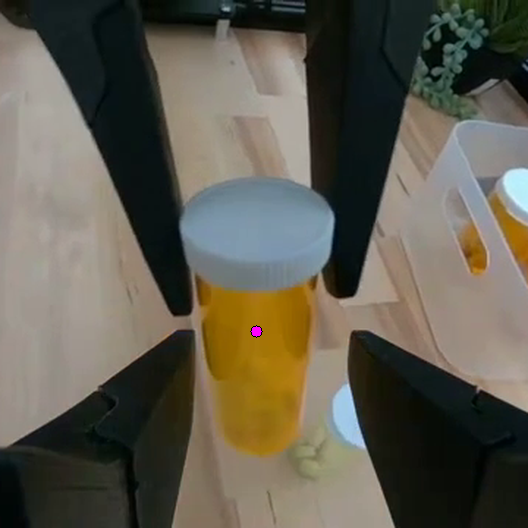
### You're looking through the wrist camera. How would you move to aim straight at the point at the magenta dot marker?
left by 0.3 inches, then up by 0.7 inches

